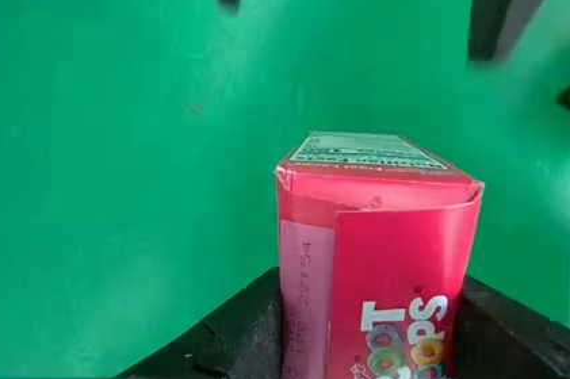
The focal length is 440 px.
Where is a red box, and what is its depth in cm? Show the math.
Position in the image: (379, 205)
Opposite edges: (283, 296), (456, 299)
Size in pixels = √((456 − 283)² + (299 − 296)²) = 173 px
Physical size ≈ 3.5 cm
Depth = focal length × physical size / size in pixels = 440 × 3.5 / 173 = 8.9 cm
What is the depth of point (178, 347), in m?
0.066
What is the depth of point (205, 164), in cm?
27.1
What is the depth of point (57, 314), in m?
0.228
